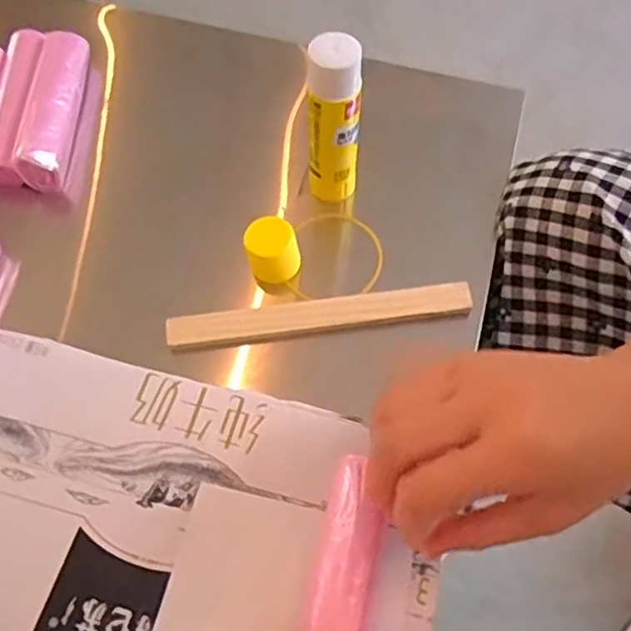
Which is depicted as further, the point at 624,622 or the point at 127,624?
the point at 624,622

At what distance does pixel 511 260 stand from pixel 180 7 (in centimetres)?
159.1

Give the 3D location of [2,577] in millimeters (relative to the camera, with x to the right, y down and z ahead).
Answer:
(-149, 125, 306)

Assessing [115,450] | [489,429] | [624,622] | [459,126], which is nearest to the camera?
[489,429]

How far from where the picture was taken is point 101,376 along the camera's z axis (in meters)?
0.353

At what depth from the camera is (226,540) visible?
1.025ft

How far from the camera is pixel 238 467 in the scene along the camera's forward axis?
33.0cm

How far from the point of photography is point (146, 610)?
29.8 cm

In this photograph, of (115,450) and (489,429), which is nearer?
(489,429)

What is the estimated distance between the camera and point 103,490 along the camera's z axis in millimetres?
325

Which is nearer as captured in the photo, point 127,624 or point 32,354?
point 127,624

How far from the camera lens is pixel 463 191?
43.0cm

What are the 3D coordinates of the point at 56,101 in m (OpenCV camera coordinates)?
(-0.171, -0.141, 0.423)

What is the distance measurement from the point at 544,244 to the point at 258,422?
0.197 m

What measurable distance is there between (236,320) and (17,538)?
0.508 feet

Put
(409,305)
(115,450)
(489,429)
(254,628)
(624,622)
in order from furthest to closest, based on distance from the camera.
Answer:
(624,622), (409,305), (115,450), (254,628), (489,429)

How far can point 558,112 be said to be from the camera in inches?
49.35

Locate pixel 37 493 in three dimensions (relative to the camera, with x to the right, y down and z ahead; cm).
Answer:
(-14.1, 9.0, 32.5)

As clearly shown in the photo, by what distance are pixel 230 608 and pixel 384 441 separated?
0.113 metres

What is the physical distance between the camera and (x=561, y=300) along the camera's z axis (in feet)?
1.277

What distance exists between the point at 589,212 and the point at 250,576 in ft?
0.872

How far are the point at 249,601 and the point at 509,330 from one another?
0.214m

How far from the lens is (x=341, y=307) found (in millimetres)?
368
